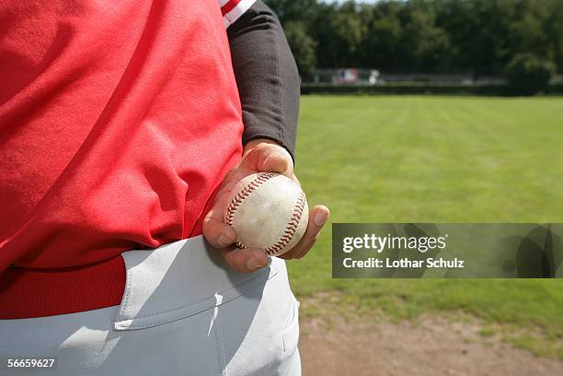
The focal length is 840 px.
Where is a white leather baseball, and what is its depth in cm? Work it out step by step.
Position in the image: (268, 213)
Endpoints: (235, 185), (299, 240)
Size in pixels = sqrt((299 - 235)**2 + (240 - 185)**2) = 84 px
Physical size ~ 7.4 cm
Depth = focal length * physical size / size in pixels = 840 * 7.4 / 84 = 74.0 cm
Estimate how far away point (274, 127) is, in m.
0.757
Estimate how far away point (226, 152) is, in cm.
71.6
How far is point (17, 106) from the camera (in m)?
0.616
